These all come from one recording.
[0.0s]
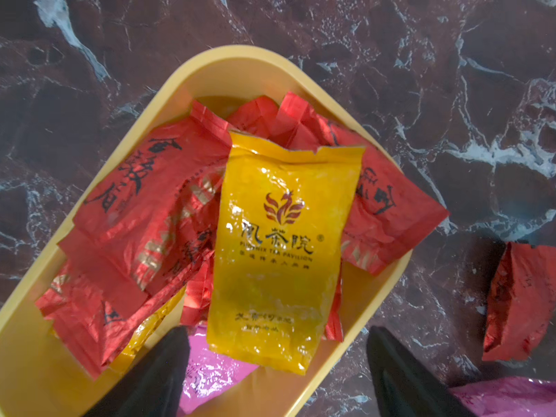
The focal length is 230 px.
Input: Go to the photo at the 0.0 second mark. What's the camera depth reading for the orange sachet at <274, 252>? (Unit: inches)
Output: 3.8
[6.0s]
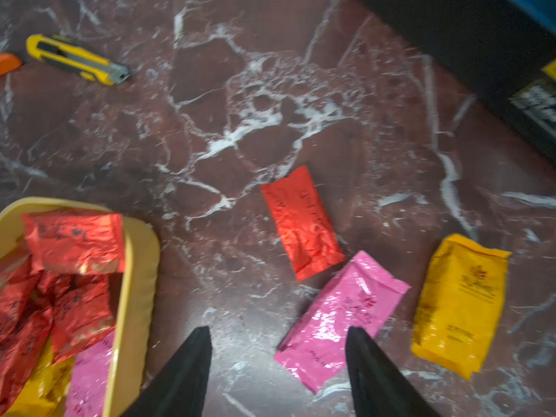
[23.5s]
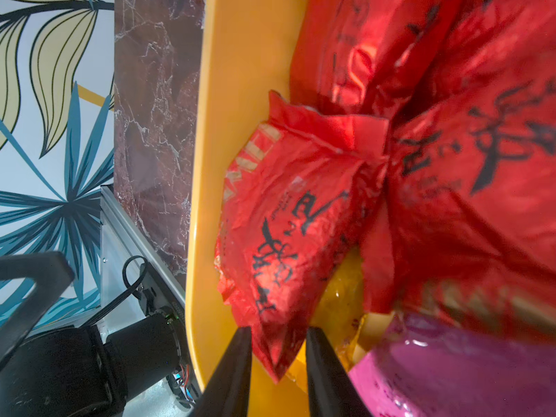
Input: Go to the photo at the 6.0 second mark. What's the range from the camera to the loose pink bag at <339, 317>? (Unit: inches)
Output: 8.5
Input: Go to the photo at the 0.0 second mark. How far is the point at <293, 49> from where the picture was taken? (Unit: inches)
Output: 7.3
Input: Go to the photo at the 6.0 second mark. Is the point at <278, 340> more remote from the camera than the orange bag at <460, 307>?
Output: Yes.
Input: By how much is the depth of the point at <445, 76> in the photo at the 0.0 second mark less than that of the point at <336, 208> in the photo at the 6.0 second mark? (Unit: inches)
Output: 2.5
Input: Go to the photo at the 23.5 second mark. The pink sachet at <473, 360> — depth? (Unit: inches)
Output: 2.8
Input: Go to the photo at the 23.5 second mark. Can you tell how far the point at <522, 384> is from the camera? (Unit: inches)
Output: 2.6
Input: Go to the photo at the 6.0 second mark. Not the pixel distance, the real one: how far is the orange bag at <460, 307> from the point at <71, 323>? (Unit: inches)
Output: 14.0
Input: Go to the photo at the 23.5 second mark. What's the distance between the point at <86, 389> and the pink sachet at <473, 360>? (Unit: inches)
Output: 9.9
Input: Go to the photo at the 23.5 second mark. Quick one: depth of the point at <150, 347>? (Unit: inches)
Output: 9.3
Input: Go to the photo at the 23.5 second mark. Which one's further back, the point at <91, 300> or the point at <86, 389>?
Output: point at <91, 300>
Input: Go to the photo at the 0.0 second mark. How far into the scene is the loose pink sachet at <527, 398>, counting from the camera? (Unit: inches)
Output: 7.8
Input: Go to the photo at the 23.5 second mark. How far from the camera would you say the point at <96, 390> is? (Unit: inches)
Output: 7.4
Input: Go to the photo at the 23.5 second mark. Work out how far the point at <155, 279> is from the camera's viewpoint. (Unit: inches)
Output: 11.7
